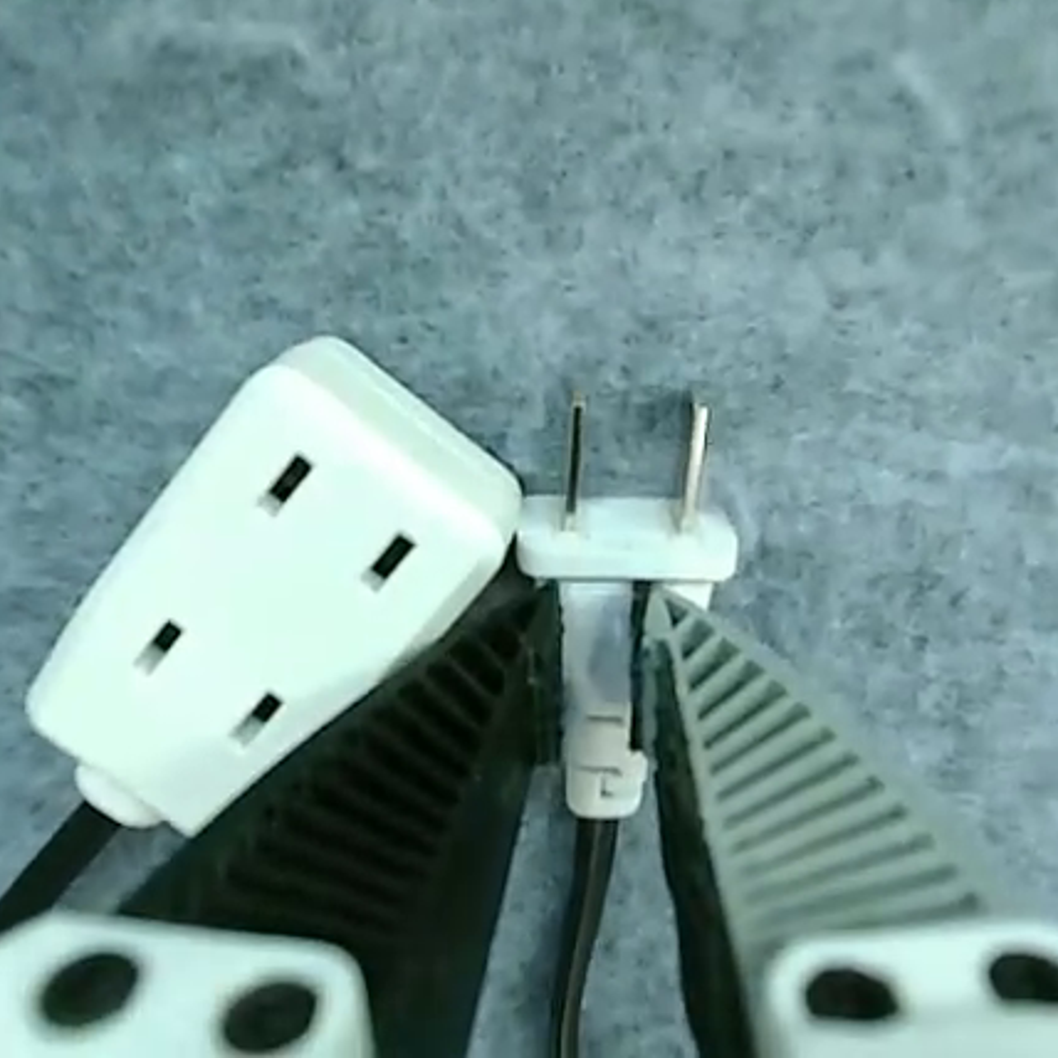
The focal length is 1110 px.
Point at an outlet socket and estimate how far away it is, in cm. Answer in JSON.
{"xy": [270, 577], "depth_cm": 10.7}
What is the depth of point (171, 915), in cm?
7.8
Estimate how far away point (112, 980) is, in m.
0.07
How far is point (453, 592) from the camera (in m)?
0.11
